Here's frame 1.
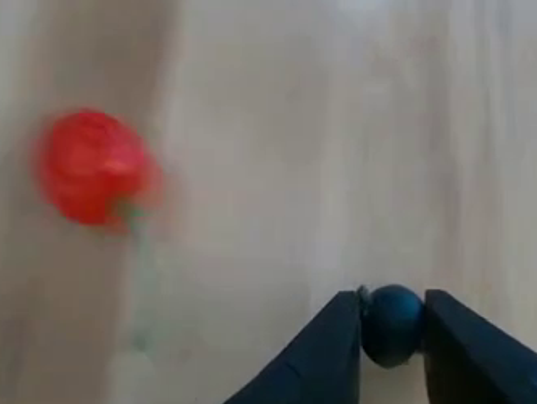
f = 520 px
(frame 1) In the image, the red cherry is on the left.
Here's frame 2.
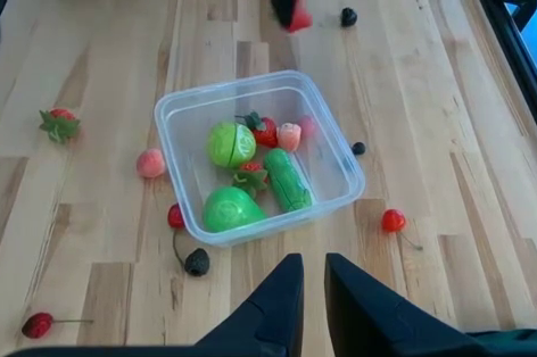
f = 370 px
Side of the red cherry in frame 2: right.
